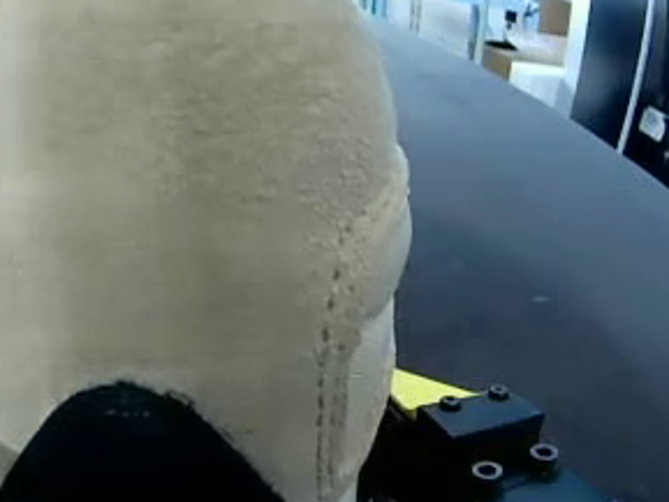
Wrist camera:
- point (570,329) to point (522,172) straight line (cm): 15.6
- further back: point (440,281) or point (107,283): point (440,281)
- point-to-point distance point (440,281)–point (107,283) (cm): 16.9
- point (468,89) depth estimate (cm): 48.8
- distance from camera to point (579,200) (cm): 29.5
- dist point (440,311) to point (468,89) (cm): 36.9
